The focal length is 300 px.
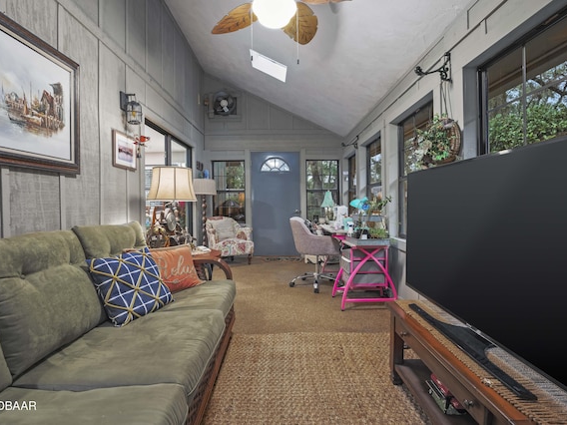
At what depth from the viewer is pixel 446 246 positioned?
1.42 meters

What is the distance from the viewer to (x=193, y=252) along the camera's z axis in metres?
2.75

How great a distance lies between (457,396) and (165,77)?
405 centimetres

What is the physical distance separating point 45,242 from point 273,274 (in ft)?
11.3

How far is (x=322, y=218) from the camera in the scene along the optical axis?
5.48 metres

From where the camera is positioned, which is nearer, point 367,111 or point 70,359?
point 70,359

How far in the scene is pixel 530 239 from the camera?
0.97 m

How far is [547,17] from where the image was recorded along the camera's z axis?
1.58 meters

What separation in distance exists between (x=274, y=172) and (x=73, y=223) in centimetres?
438

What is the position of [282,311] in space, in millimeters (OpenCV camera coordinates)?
(-18, 996, 2989)

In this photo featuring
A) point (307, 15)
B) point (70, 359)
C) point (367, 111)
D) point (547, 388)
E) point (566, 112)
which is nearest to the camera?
point (547, 388)

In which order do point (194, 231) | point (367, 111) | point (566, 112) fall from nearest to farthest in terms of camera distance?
point (566, 112)
point (367, 111)
point (194, 231)

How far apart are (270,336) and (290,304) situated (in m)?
0.81

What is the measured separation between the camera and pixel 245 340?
2.34 meters

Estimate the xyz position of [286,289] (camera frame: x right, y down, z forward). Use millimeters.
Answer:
(40, 978, 3770)

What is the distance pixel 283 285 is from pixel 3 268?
10.3ft

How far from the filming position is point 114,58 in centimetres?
245

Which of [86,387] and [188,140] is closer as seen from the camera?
[86,387]

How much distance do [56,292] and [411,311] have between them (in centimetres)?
171

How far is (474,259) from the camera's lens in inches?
48.3

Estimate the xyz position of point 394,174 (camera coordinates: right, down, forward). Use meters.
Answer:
(1.32, -0.46, 3.58)

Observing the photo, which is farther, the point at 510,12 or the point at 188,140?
the point at 188,140

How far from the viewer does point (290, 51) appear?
143 inches
